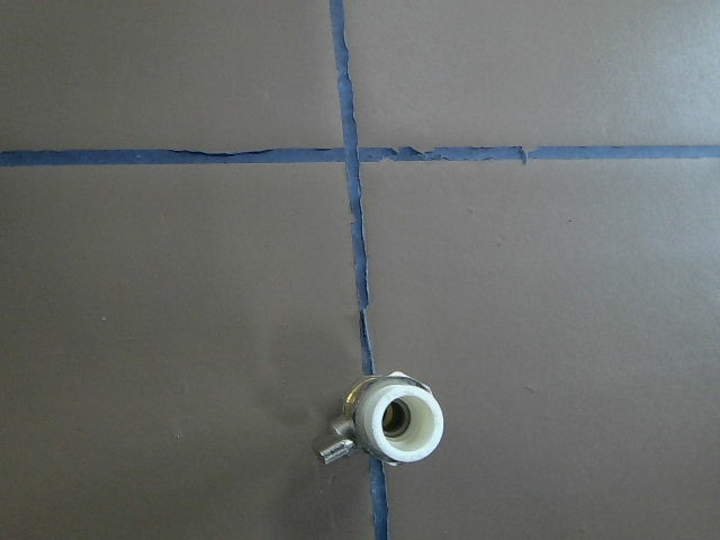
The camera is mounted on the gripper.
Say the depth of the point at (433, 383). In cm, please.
Around 33 centimeters.
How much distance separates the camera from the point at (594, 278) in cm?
Around 37 centimeters.
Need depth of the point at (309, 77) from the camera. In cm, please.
Around 36 centimeters.
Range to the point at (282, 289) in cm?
Around 33 centimeters.
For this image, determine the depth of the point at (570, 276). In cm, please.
Around 37 centimeters.
